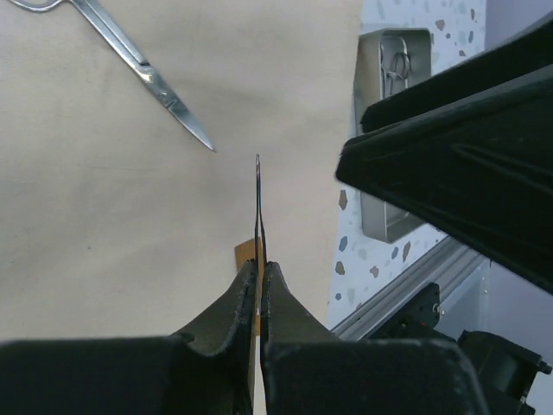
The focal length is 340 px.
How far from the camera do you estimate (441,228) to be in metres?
0.106

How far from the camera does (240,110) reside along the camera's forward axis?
236mm

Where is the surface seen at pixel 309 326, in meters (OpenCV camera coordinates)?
(0.006, 0.027, 0.079)

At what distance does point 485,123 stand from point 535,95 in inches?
0.48

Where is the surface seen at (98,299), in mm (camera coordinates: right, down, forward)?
(-109, 53, 198)

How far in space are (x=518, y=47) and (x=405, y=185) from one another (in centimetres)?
7.4

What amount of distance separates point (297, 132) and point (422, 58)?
0.566 feet

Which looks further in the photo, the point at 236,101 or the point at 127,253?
the point at 236,101

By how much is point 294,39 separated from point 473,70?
0.157 metres

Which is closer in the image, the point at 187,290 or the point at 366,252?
the point at 187,290

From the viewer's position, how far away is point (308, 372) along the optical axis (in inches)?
1.24

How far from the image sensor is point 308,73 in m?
0.268

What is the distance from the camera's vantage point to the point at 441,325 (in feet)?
1.701

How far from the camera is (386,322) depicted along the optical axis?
41.6 centimetres

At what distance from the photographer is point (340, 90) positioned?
0.958ft

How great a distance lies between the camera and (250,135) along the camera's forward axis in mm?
244
